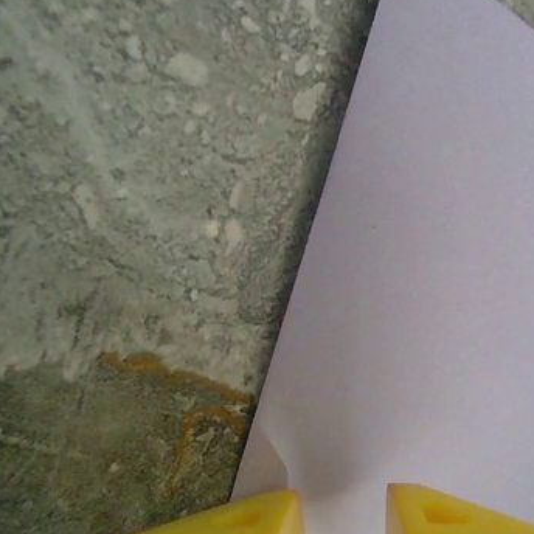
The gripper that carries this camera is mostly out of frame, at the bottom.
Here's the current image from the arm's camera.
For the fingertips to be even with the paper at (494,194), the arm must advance 26 mm.
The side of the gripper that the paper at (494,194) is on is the right.
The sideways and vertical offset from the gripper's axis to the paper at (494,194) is 25 mm right and 43 mm up.
